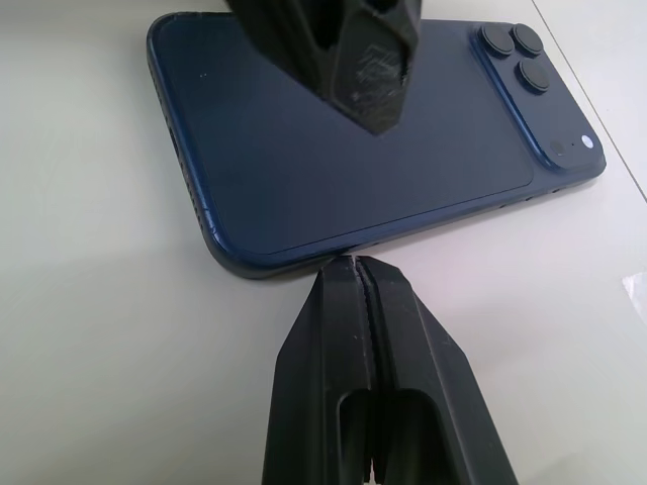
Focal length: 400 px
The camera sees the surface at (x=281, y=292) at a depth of 10 centimeters.
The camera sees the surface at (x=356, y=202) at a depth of 10 centimeters.
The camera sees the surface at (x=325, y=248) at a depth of 9 centimeters.
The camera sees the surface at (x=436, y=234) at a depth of 12 centimeters.
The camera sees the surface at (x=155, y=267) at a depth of 10 centimeters.
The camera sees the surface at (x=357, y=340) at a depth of 6 centimeters.
